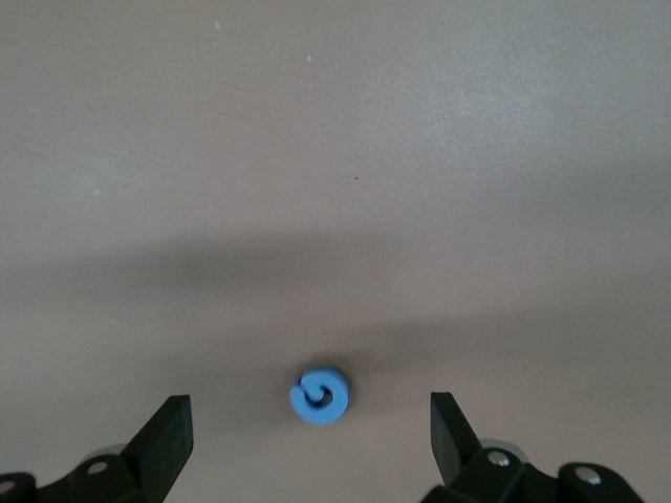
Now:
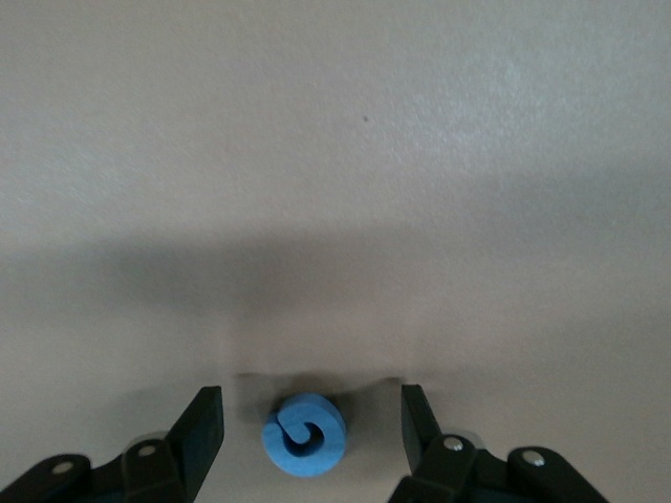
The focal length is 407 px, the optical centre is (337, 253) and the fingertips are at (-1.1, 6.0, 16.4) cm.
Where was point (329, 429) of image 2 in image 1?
[337, 391]
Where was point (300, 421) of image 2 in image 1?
[315, 385]
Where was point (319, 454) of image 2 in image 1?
[329, 408]
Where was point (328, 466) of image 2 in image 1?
[336, 416]
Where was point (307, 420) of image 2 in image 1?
[321, 384]
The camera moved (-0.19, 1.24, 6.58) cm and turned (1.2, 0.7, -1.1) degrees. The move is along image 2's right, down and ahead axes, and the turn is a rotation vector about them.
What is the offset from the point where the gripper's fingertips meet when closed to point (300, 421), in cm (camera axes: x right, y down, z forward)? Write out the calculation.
Match in image 1: (315, 385)
Lens distortion: small
Without the rotation = (315, 385) rotated by (-1.2, -0.7, 1.1) degrees = (307, 394)
Disparity in y = 394 - 421 = -27 px
Pixels from centre = 394 - 253 = 141 px
Depth = (focal length * move down - pixels from centre * move ahead) / disparity = (407 * 1.24 - 141 * 6.58) / (-27) = (504.68 - 927.78) / (-27) = -423.1 / (-27) = 15.7 cm
Right of the camera = (x - centre x) * depth / focal length = (300 - 337) * 15.7 / 407 = -1.4 cm
Down from the camera = (y - centre y) * depth / focal length = (421 - 253) * 15.7 / 407 = 6.5 cm
Offset = (right, down, depth) - fingertips = (-1.4, 6.5, 15.7) - (-1.1, 6.0, 16.4) = (-0.3, 0.5, -0.7) cm
Between the fingers? yes
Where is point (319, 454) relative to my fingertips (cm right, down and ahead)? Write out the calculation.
Match in image 1: (329, 408)
Lens distortion: small
Without the rotation = (329, 408) rotated by (-1.2, -0.7, 1.1) degrees = (321, 418)
Disparity in y = 418 - 454 = -36 px
Pixels from centre = 418 - 253 = 165 px
Depth = (focal length * move down - pixels from centre * move ahead) / disparity = (407 * 1.24 - 165 * 6.58) / (-36) = (504.68 - 1085.7) / (-36) = -581.02 / (-36) = 16.1 cm
Right of the camera = (x - centre x) * depth / focal length = (319 - 337) * 16.1 / 407 = -0.7 cm
Down from the camera = (y - centre y) * depth / focal length = (454 - 253) * 16.1 / 407 = 8.0 cm
Offset = (right, down, depth) - fingertips = (-0.7, 8.0, 16.1) - (-1.1, 6.0, 16.4) = (0.4, 2.0, -0.3) cm
Between the fingers? no
